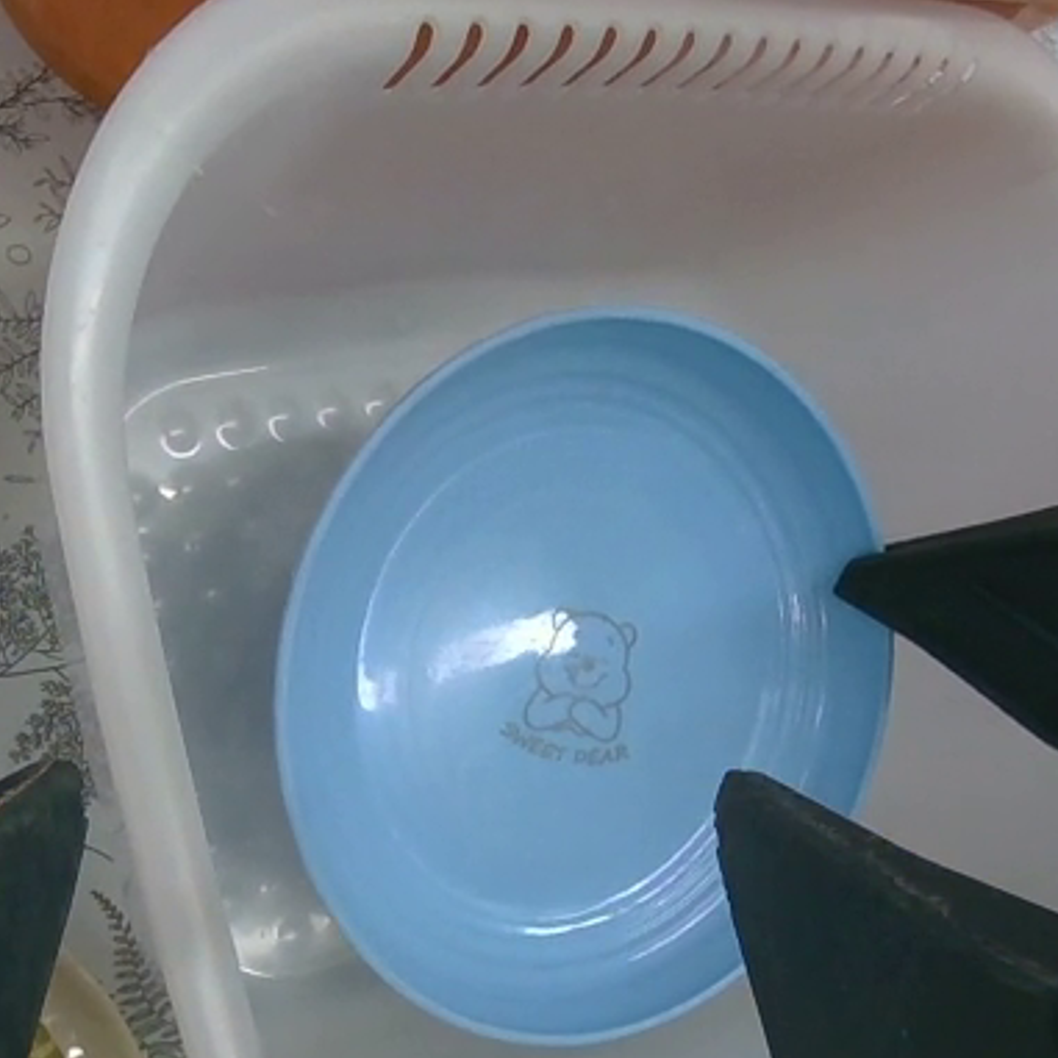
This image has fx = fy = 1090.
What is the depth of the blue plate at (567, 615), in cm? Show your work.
True span ≈ 19.0 cm
Edges: (374, 966), (784, 375)
Span in the image = √((784 - 374)² + (966 - 375)²) = 719 px
Distance = focal length · true span / span in the image = 1090 · 19.0 / 719 = 28.8 cm
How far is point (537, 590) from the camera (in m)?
0.30
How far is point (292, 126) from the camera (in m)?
0.21
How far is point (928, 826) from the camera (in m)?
0.40
